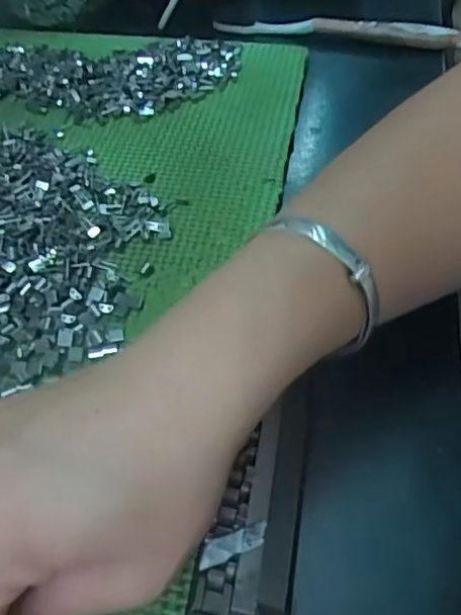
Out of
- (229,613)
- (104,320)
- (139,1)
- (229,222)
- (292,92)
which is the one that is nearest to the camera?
(229,613)

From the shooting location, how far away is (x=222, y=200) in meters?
0.317

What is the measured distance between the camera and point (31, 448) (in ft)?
0.498

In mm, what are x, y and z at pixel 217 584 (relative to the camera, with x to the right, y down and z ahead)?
(-4, 90, 190)

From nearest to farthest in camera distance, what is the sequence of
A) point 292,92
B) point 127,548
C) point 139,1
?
point 127,548 → point 292,92 → point 139,1

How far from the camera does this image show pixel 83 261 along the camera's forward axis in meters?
0.291

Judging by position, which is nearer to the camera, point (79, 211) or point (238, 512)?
point (238, 512)

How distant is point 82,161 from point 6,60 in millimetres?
129

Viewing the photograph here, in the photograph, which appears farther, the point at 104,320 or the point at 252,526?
the point at 104,320

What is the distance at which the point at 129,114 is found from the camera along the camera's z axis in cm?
37.0

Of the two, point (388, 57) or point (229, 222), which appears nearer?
point (229, 222)

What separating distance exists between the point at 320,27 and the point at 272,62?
5.8 cm

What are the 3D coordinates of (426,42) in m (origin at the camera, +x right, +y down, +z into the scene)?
(0.135, -0.183, 0.415)

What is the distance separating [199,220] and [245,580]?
180 millimetres

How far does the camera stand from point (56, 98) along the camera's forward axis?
38.2 centimetres

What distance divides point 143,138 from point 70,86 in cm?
6.7

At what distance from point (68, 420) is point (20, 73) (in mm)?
317

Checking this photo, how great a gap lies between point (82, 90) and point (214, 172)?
11.4cm

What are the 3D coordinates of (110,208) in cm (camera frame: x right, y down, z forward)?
(-6.3, -5.1, 31.3)

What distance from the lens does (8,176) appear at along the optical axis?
1.052 feet

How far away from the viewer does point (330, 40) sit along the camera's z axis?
42.5 centimetres

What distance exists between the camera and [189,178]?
0.331 meters

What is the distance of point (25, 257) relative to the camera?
284mm
